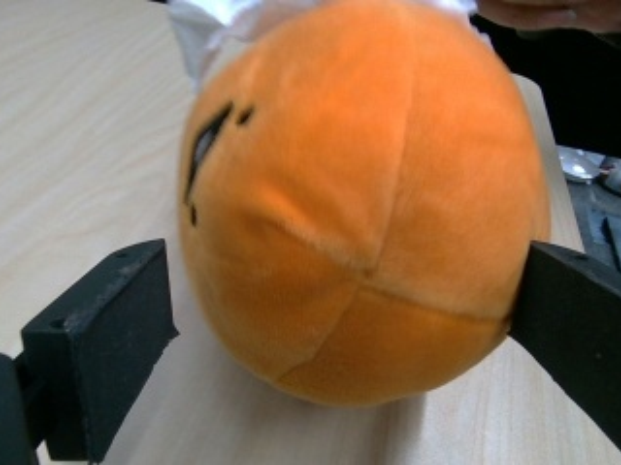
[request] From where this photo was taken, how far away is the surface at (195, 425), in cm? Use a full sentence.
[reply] The range from the camera to the surface at (195, 425) is 14.1 cm.
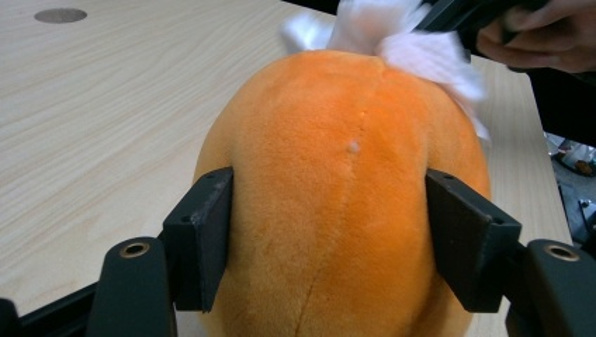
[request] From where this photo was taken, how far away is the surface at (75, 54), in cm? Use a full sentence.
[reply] The range from the camera to the surface at (75, 54) is 28.5 cm.
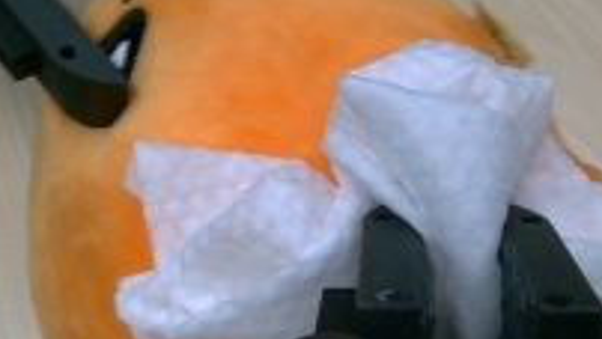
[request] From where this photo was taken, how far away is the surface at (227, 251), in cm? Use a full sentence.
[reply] The range from the camera to the surface at (227, 251) is 9.5 cm.
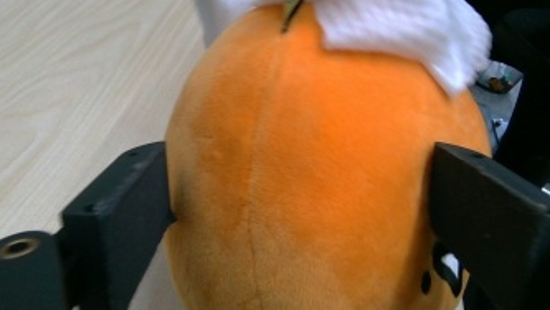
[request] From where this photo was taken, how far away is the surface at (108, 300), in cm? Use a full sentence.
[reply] The range from the camera to the surface at (108, 300) is 6.5 cm.
